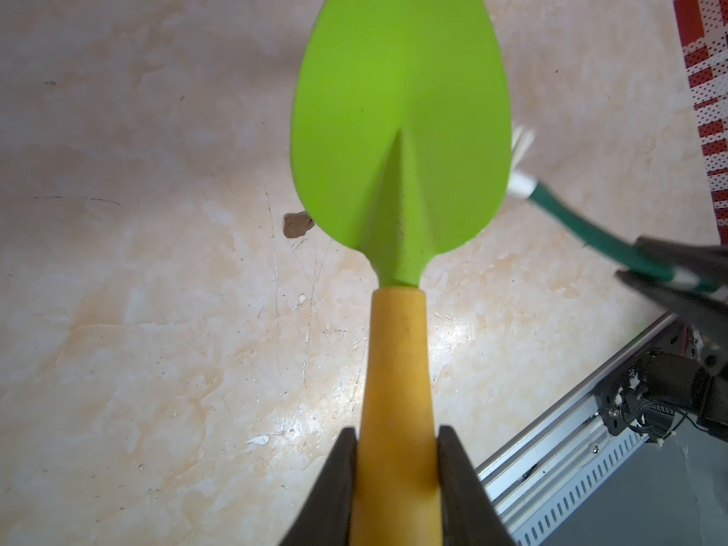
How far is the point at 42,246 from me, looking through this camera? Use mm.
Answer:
The distance from the camera to the point at 42,246 is 238 mm.
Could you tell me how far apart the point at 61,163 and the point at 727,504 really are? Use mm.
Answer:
The direct distance between the point at 61,163 and the point at 727,504 works out to 948 mm.
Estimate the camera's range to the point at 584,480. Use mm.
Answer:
The distance from the camera to the point at 584,480 is 372 mm.
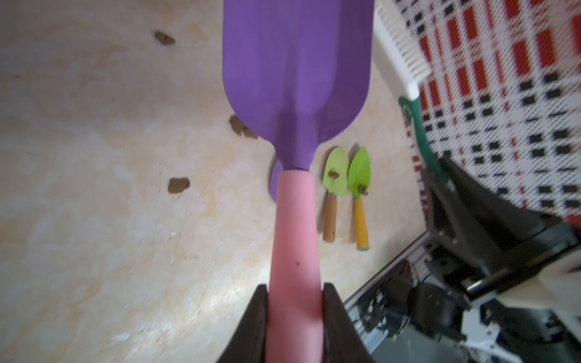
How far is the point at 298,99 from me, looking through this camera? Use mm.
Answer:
The distance from the camera to the point at 298,99 is 97 mm.
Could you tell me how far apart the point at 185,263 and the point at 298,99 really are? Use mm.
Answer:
The direct distance between the point at 185,263 and the point at 298,99 works out to 278 mm.
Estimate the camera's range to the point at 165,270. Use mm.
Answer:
The distance from the camera to the point at 165,270 is 268 mm.
